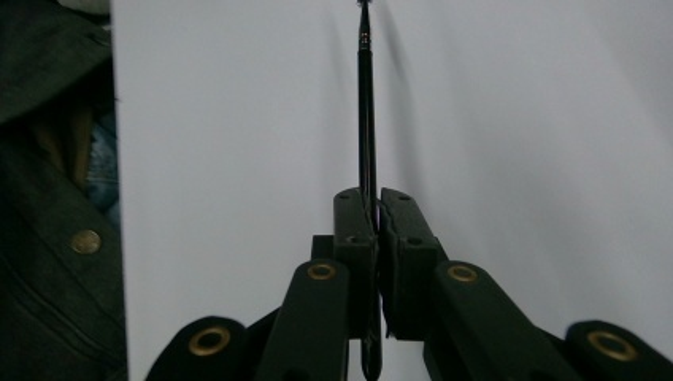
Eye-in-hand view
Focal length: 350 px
| the spot at [656, 251] vs the spot at [410, 273] farther | spot at [656, 251] |
| the spot at [649, 311] depth (from camera) (inches) | 5 |
| shallower of the spot at [184, 105] and the spot at [338, 297] | spot at [338, 297] |
| viewer distance to the spot at [473, 175] (inches) | 6 |
